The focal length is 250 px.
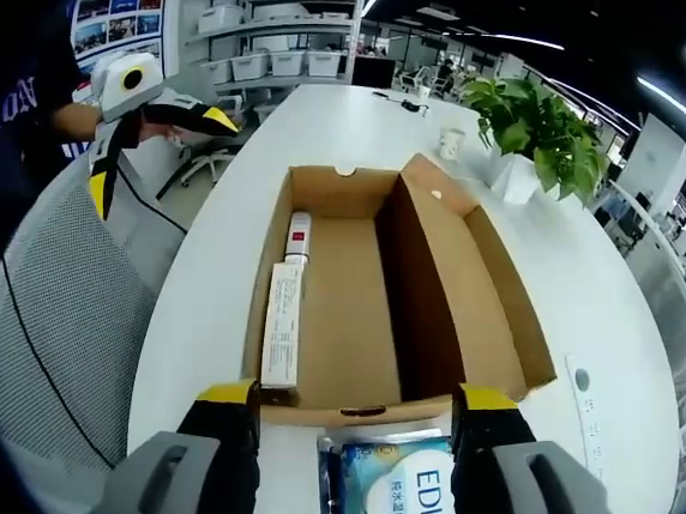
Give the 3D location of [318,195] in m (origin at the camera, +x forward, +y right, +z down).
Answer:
(0.350, -0.035, -0.086)

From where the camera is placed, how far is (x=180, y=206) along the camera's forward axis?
1565 millimetres

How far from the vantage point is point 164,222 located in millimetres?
304

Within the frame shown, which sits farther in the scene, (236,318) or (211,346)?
(236,318)

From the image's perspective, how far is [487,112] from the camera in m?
0.449

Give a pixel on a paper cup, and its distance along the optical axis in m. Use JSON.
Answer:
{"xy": [450, 141], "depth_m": 0.580}

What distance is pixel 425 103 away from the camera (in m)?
1.144

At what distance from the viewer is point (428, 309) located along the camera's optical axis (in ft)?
0.719

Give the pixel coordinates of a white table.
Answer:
[587, 270]

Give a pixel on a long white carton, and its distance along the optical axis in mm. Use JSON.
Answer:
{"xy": [281, 325], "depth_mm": 194}

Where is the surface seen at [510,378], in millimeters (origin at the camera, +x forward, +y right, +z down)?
(196, 170, 123)

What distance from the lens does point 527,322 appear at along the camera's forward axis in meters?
0.243

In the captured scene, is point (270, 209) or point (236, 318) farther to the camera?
point (270, 209)

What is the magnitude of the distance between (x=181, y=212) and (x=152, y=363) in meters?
1.669

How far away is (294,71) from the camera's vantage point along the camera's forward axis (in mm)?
1728

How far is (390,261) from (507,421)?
0.272 metres

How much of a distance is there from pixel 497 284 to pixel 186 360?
0.398 m

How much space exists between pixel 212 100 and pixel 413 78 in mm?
4137

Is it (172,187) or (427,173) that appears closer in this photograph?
(427,173)

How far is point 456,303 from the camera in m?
0.199
